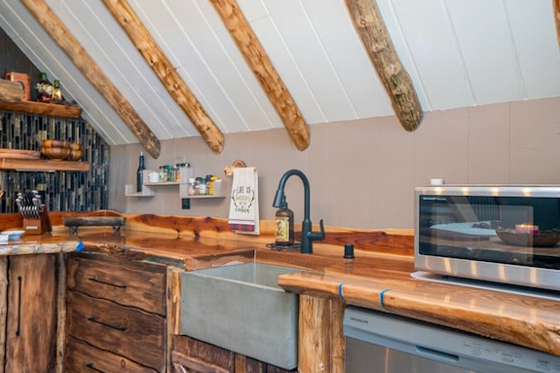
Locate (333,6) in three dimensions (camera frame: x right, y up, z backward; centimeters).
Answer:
(23, 76, -195)

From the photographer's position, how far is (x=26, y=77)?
3.22 meters

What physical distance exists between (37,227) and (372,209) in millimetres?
2354

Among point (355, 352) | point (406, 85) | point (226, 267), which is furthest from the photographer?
point (226, 267)

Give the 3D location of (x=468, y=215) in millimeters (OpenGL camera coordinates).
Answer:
(627, -97, -1527)

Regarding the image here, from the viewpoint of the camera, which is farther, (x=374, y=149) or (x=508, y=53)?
(x=374, y=149)

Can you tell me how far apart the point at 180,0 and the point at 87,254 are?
152 cm

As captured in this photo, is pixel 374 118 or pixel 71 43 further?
pixel 71 43

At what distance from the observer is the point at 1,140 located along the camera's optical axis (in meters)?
3.22

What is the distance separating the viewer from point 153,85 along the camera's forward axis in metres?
2.93

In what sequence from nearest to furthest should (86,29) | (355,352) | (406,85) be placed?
(355,352), (406,85), (86,29)

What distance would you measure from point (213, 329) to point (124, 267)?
0.78m

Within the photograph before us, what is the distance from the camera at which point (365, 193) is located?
227 cm

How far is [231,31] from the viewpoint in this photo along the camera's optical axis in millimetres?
2211

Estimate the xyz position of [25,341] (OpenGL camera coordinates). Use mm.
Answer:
(-1450, -884, -2601)

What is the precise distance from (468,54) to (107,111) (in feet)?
8.48

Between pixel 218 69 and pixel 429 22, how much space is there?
1.20 metres

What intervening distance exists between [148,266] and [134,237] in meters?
0.88

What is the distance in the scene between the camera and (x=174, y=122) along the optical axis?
3.14m

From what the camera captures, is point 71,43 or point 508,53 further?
point 71,43

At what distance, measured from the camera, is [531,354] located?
116 cm

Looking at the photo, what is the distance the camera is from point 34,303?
2.64m

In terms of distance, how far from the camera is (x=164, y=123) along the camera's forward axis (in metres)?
3.21
